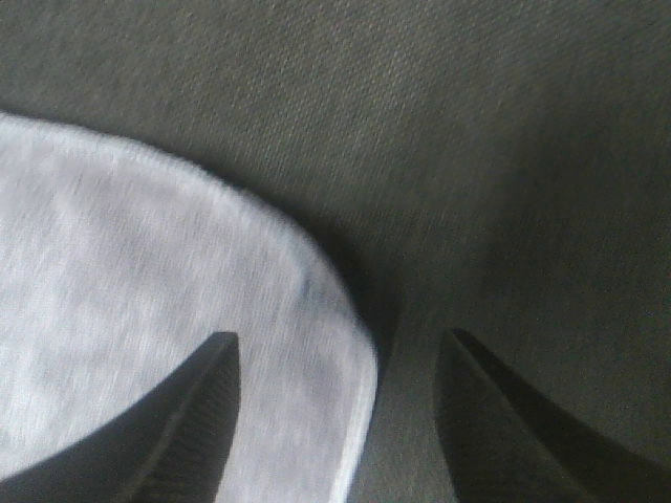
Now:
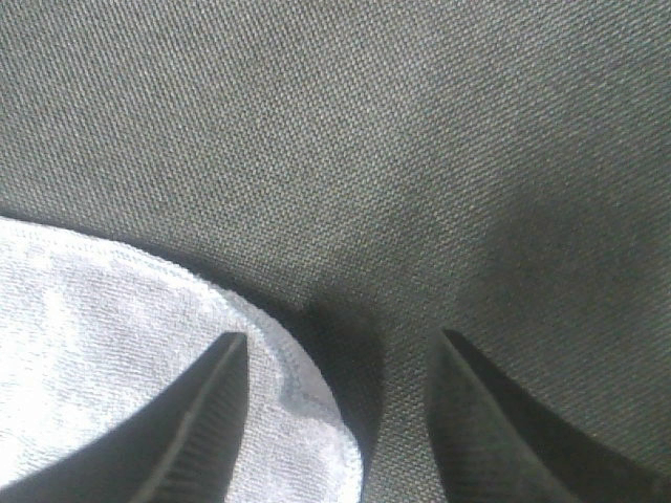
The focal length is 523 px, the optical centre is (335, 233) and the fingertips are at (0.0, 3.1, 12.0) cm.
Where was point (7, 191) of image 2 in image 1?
[9, 87]
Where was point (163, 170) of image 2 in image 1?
[171, 63]
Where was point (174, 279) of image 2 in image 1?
[185, 181]
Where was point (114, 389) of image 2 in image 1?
[127, 295]
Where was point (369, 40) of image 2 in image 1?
out of view
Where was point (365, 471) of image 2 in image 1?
[380, 371]
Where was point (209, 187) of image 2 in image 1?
[219, 82]
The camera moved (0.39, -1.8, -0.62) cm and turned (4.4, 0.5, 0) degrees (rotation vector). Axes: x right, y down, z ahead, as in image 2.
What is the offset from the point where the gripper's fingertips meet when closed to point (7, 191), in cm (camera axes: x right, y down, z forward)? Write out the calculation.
Match in image 1: (9, 87)
Lens distortion: small
Without the rotation = (9, 87) rotated by (-4.4, -0.5, 0) degrees = (9, 129)
Disparity in y = 129 − 191 = -62 px
Pixels from centre = 129 − 233 = -104 px
Depth = (focal length × move down − pixels from centre × move ahead) ÷ disparity = (523 × (-1.8) − (-104) × (-0.62)) ÷ (-62) = (-941.4 − 64.48) ÷ (-62) = -1005.88 ÷ (-62) = 16.2 cm
Right of the camera = (x − centre x) × depth ÷ focal length = (7 − 335) × 16.2 ÷ 523 = -10.2 cm
Down from the camera = (y − centre y) × depth ÷ focal length = (191 − 233) × 16.2 ÷ 523 = -1.3 cm
Offset = (right, down, depth) − fingertips = (-10.2, -1.3, 16.2) − (0.0, 3.1, 12.0) = (-10.2, -4.4, 4.2) cm
Between the fingers? no
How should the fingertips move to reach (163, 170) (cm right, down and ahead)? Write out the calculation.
Match in image 1: (171, 63)
Lens distortion: small
Without the rotation = (171, 63) rotated by (-4.4, -0.5, 0) degrees = (170, 106)
Disparity in y = 106 − 170 = -64 px
Pixels from centre = 106 − 233 = -127 px
Depth = (focal length × move down − pixels from centre × move ahead) ÷ disparity = (523 × (-1.8) − (-127) × (-0.62)) ÷ (-64) = (-941.4 − 78.74) ÷ (-64) = -1020.14 ÷ (-64) = 15.9 cm
Right of the camera = (x − centre x) × depth ÷ focal length = (163 − 335) × 15.9 ÷ 523 = -5.2 cm
Down from the camera = (y − centre y) × depth ÷ focal length = (170 − 233) × 15.9 ÷ 523 = -1.9 cm
Offset = (right, down, depth) − fingertips = (-5.2, -1.9, 15.9) − (0.0, 3.1, 12.0) = (-5.2, -5.0, 3.9) cm
Between the fingers? no
